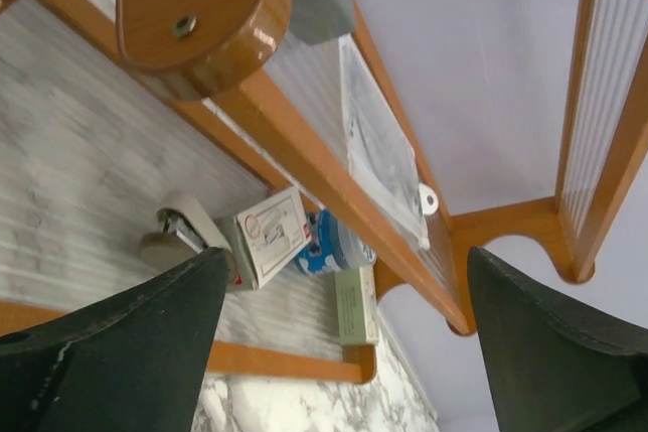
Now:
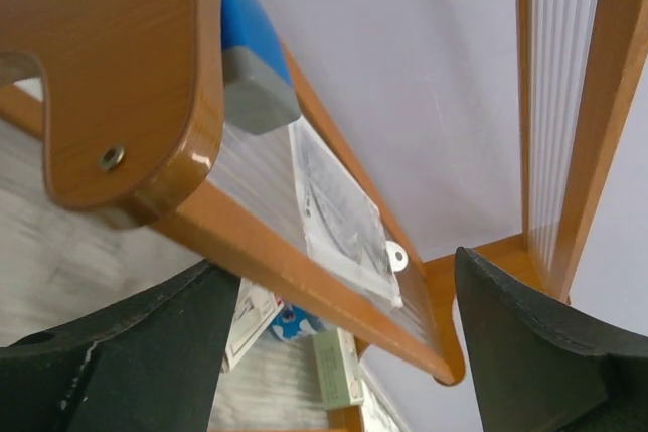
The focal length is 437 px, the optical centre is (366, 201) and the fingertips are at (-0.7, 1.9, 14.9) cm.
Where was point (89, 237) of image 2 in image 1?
[135, 146]
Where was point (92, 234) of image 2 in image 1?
[138, 143]
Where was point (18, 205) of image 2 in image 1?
[73, 106]
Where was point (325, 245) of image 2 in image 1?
[365, 167]
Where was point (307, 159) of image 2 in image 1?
[354, 82]
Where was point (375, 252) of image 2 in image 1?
[409, 190]
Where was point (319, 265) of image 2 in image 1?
[358, 185]
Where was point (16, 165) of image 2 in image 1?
[71, 67]
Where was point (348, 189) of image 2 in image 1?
[389, 123]
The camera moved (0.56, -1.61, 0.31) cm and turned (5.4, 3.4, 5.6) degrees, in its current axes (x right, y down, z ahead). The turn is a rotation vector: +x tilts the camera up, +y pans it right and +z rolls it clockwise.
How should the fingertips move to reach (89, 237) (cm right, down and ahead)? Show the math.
Same point in image 1: (135, 146)
Lens distortion: small
Corrected for the turn = (135, 146) rotated by (-5.4, -3.4, -5.6) degrees = (100, 211)
Parallax in y = 211 − 237 = -26 px
Pixels from centre = 211 − 201 = 10 px
Depth = (focal length × move down − pixels from centre × move ahead) / parallax = (437 × (-1.61) − 10 × 0.31) / (-26) = (-703.57 − 3.1) / (-26) = -706.67 / (-26) = 27.2 cm
Right of the camera ≈ -17.5 cm
Down from the camera ≈ 2.2 cm
From the fingertips = (right, down, depth) − fingertips = (-17.5, 2.2, 27.2) − (-0.7, 1.9, 14.9) = (-16.8, 0.3, 12.3) cm
Between the fingers? no
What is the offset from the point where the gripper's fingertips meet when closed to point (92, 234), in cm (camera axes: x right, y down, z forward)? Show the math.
Same point in image 1: (138, 143)
Lens distortion: small
Corrected for the turn = (138, 143) rotated by (-5.4, -3.4, -5.6) degrees = (103, 208)
Parallax in y = 208 − 234 = -26 px
Pixels from centre = 208 − 201 = 7 px
Depth = (focal length × move down − pixels from centre × move ahead) / parallax = (437 × (-1.61) − 7 × 0.31) / (-26) = (-703.57 − 2.17) / (-26) = -705.74 / (-26) = 27.1 cm
Right of the camera ≈ -17.2 cm
Down from the camera ≈ 2.1 cm
From the fingertips = (right, down, depth) − fingertips = (-17.2, 2.1, 27.1) − (-0.7, 1.9, 14.9) = (-16.5, 0.2, 12.2) cm
Between the fingers? no
